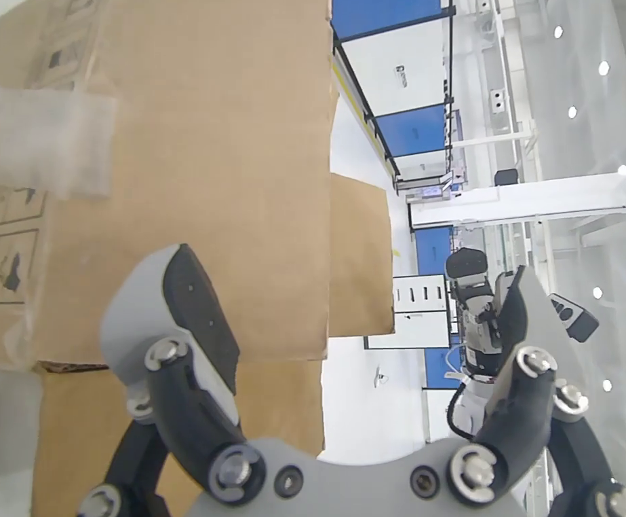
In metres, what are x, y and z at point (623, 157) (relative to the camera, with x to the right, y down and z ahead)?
(4.337, -1.418, 3.840)

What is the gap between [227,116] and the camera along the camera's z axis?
169 mm

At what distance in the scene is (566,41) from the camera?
178.76 inches

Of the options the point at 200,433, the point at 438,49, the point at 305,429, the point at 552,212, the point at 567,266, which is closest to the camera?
the point at 200,433

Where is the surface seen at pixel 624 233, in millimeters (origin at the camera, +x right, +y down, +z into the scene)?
(4597, -368, 4102)

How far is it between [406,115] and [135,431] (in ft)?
13.96

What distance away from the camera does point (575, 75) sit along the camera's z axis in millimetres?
4486

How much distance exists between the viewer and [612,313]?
14.481 feet

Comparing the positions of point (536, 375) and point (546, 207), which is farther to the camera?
point (546, 207)

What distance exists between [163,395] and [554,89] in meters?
7.03

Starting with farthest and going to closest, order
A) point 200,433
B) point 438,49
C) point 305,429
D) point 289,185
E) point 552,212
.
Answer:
point 552,212, point 438,49, point 305,429, point 289,185, point 200,433

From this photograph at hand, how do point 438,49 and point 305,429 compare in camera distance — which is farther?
point 438,49

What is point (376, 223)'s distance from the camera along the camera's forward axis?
507 millimetres

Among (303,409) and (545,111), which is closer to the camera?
(303,409)

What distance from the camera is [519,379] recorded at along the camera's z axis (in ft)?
0.24

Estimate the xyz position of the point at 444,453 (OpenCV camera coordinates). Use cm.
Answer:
(2.5, 3.8, 5.9)

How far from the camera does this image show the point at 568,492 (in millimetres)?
62

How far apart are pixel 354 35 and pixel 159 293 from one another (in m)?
3.28

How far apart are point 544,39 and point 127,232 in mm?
7342

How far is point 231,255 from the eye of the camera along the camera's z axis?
0.16m

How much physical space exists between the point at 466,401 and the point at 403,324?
9.265 ft

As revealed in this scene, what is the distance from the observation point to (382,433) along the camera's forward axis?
348.8 centimetres

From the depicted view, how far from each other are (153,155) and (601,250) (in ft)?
21.02
